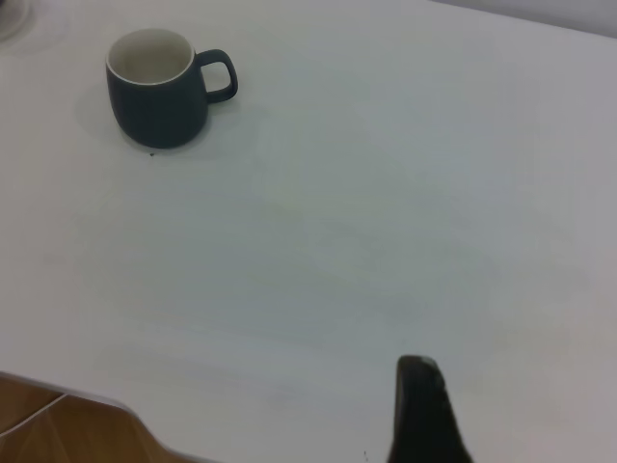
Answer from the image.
The cup is approximately eleven centimetres in width.
